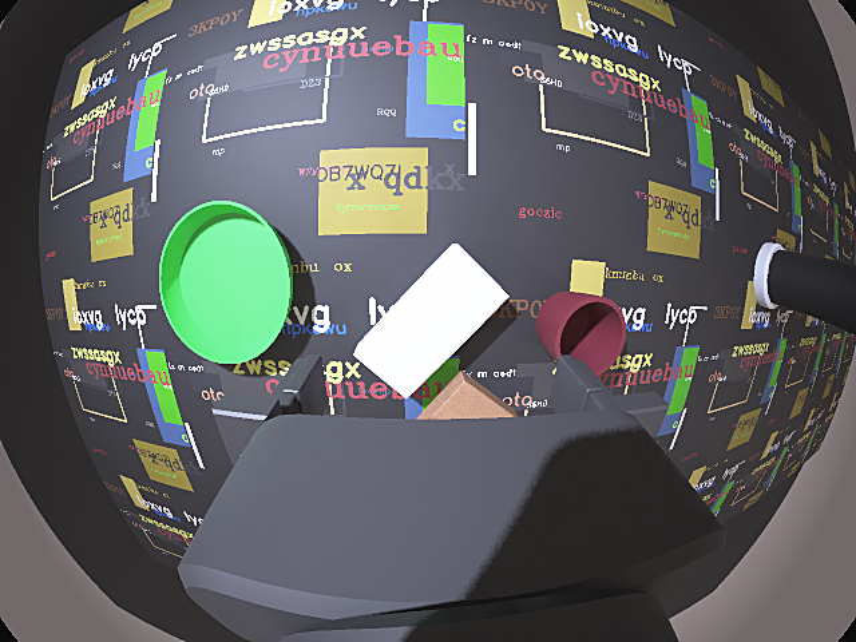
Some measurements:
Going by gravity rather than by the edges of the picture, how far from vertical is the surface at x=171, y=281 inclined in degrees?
Approximately 18°
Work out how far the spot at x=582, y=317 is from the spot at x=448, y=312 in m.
Approximately 0.125 m
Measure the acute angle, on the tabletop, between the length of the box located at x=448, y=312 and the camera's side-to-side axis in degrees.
Approximately 46°
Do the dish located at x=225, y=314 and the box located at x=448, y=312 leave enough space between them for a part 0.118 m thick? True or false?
False
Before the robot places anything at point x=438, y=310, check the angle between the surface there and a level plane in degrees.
Approximately 0°
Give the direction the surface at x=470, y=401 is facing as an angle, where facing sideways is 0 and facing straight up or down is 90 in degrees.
Approximately 90°
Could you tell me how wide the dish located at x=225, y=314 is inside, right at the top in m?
Approximately 0.123 m
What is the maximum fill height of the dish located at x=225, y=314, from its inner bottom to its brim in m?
Approximately 0.021 m
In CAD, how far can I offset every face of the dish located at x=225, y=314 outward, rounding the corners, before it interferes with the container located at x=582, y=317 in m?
Approximately 0.189 m
